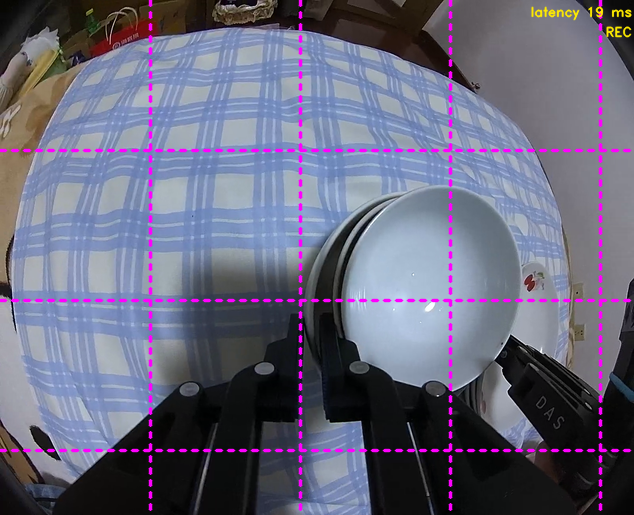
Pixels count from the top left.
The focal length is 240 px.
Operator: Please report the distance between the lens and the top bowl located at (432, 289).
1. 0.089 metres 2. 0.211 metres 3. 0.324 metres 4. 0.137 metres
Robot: 4.
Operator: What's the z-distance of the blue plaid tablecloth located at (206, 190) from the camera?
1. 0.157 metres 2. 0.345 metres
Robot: 1.
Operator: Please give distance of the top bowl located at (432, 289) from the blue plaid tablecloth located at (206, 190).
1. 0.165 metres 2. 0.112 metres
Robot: 1.
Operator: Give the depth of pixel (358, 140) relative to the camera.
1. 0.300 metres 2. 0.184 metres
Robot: 2.
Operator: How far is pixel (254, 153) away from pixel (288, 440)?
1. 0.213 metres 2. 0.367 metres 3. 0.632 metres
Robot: 1.
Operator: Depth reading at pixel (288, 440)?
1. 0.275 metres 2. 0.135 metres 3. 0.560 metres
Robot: 2.
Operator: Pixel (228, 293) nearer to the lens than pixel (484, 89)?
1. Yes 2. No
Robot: 1.
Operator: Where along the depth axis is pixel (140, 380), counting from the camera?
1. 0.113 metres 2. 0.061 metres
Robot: 1.
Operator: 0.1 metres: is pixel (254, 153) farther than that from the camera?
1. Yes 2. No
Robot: 1.
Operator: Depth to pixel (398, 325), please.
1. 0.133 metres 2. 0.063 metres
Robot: 1.
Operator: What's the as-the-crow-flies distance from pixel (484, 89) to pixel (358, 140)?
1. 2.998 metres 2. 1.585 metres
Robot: 2.
